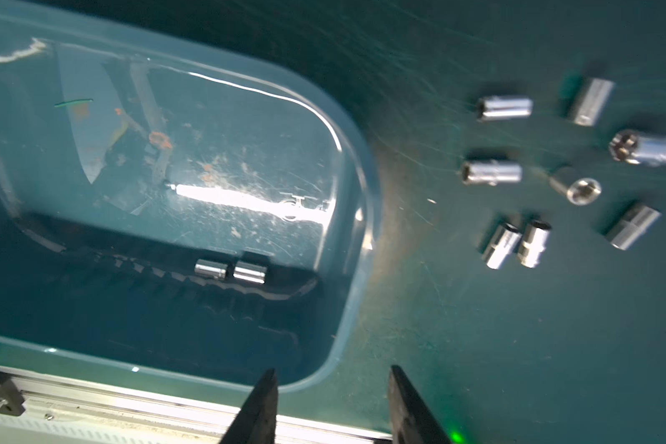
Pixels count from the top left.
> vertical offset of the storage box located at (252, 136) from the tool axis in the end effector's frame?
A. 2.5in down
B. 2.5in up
B
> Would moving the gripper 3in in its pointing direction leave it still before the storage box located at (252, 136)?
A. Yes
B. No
A
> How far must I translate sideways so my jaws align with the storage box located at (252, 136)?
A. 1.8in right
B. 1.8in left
B
